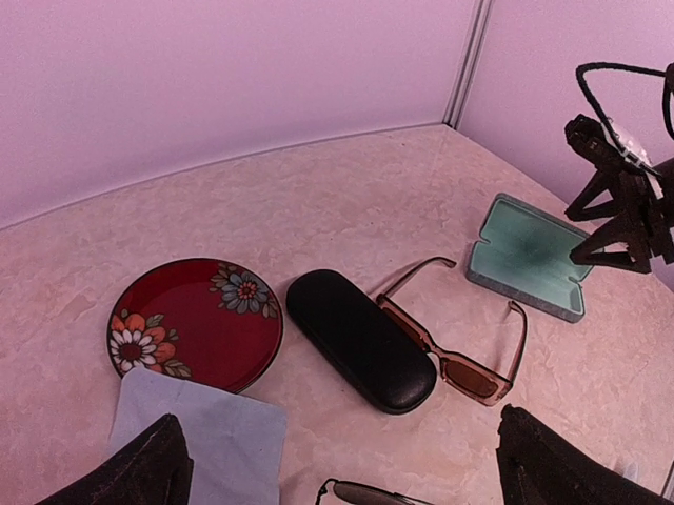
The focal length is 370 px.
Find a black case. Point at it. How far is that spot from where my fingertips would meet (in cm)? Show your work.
Where the fingertips would meet: pixel (342, 436), depth ≈ 9.4 cm
Black case: pixel (356, 337), depth ≈ 30.6 cm
Forward = object depth − fingertip depth = 30.6 − 9.4 = 21.2 cm
Right of the fingertips ≈ 1.4 cm
Down from the fingertips ≈ 2.0 cm
Total distance = √(forward² + right² + down²) = √(21.2² + 1.4² + 2.0²) = 21.3 cm
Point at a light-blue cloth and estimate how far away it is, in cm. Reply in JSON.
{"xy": [235, 433], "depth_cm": 25.3}
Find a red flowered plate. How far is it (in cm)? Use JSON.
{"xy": [200, 320], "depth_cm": 32.0}
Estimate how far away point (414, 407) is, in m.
0.276
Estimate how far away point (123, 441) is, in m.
0.227
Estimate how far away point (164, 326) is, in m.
0.307
